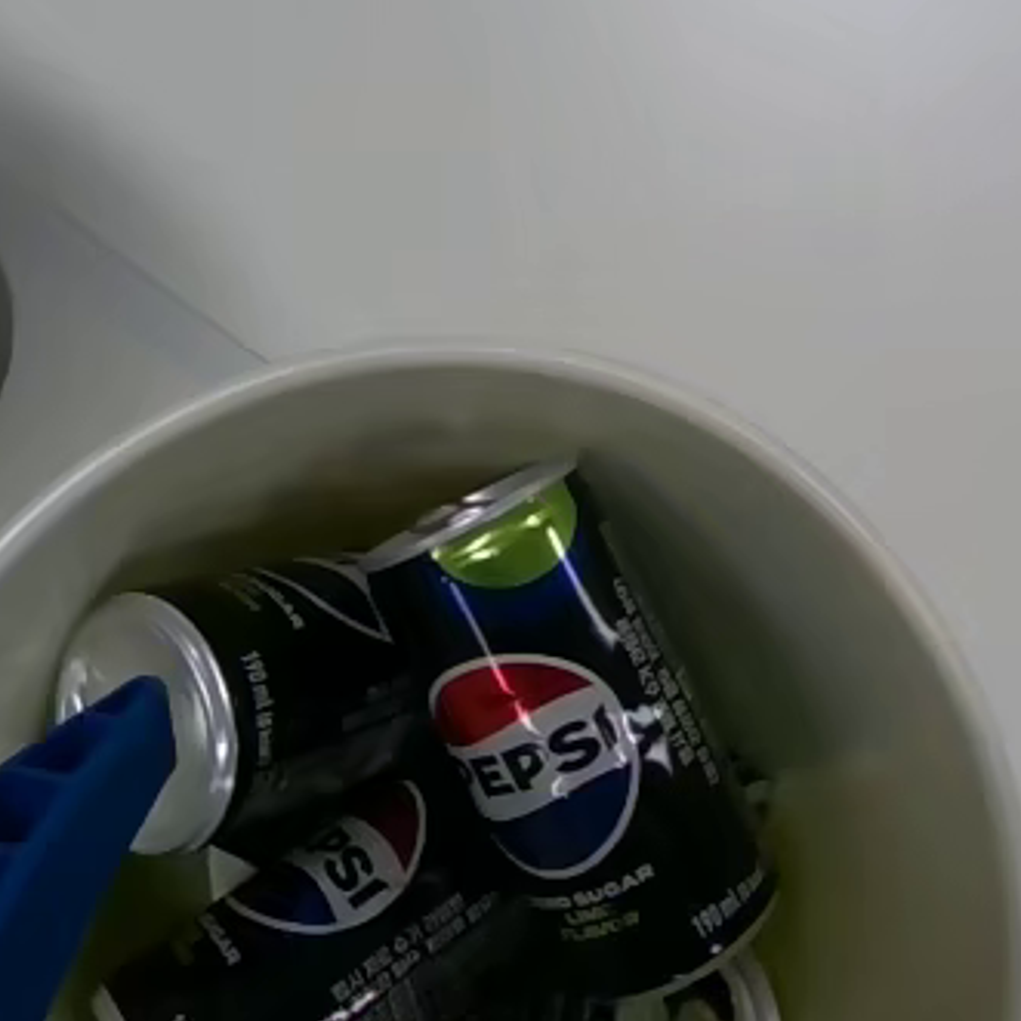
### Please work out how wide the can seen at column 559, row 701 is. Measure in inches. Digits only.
2.0

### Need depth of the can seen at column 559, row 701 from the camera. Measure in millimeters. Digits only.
237

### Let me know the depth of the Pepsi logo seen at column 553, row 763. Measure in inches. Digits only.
9.3

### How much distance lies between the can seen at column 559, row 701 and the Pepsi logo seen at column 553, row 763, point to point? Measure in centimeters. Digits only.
1.2

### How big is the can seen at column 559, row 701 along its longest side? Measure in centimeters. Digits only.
10.4

